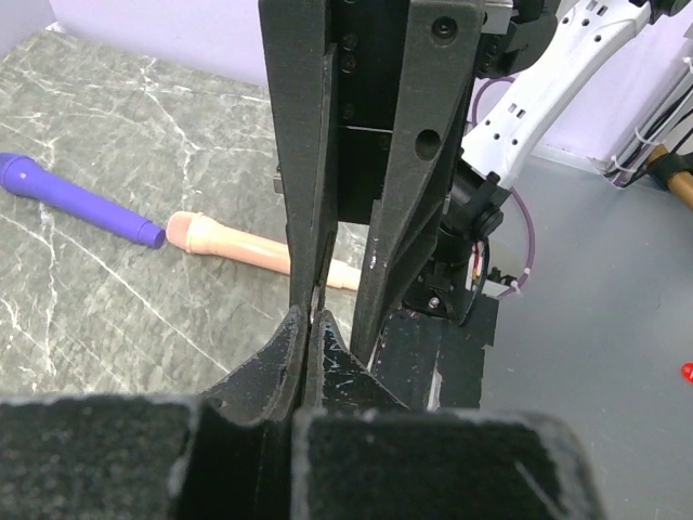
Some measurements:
Prompt: Does pixel [558, 125] sit beyond the 400 mm mark from the camera? Return a boolean.
Response: true

Prompt: Estimate the distance from the camera to pixel [8, 236]. Measure in millimetres. Number only.
Response: 537

Prompt: Tell me the distance between pixel [244, 247] and pixel [578, 143]. Measure in millimetres. Number only.
Response: 566

Prompt: Which is nearer in depth, pixel [553, 61] or pixel [410, 116]?
Response: pixel [410, 116]

